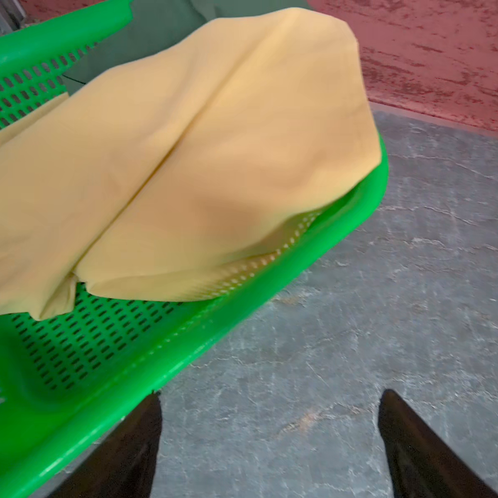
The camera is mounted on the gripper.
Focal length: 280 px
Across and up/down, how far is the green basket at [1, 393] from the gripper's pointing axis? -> left by 8 inches and down by 4 inches
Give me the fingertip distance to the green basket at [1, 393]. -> 9 inches
